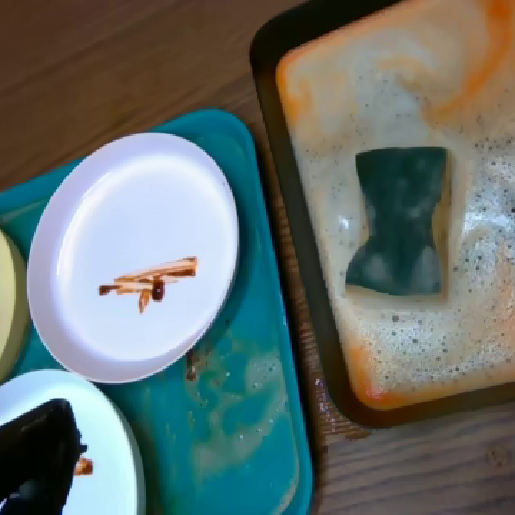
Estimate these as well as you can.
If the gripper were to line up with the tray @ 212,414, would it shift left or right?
Left.
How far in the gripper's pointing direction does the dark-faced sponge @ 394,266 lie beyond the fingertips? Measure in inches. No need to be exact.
6 inches.
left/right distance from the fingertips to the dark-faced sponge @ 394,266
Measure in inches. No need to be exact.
2 inches right.
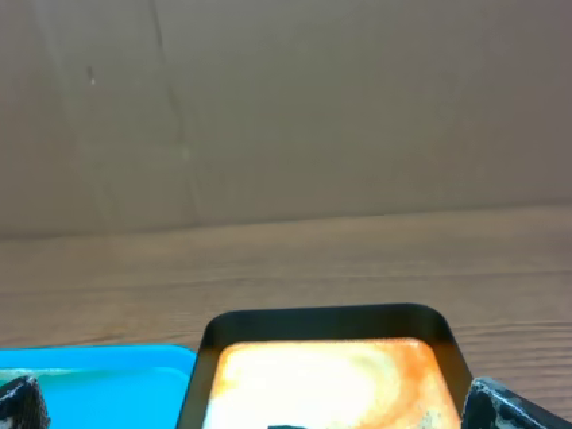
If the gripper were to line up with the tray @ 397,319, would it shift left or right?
Right.
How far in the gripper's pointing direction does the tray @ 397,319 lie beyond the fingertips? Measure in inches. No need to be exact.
9 inches.
